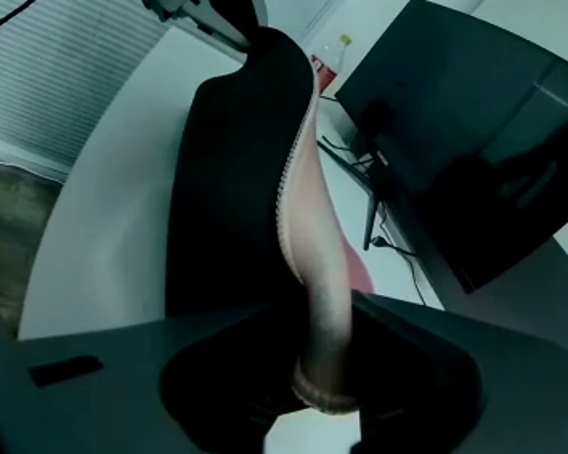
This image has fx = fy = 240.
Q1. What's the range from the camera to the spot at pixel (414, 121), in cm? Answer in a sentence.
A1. From where the picture was taken, the spot at pixel (414, 121) is about 40.7 centimetres away.

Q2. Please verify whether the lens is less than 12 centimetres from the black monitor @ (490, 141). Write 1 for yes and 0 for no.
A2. 0

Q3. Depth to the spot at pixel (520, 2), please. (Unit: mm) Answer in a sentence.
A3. The distance between the lens and the spot at pixel (520, 2) is 349 millimetres.

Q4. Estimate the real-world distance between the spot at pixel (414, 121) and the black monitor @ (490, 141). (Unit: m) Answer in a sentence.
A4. The estimated distance from the black monitor @ (490, 141) to the spot at pixel (414, 121) is 0.166 metres.

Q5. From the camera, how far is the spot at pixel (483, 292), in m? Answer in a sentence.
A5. The spot at pixel (483, 292) sits 0.370 metres from the camera.

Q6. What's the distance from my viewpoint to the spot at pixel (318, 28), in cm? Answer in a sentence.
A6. Along the camera's viewing axis, the spot at pixel (318, 28) is 58.8 centimetres out.

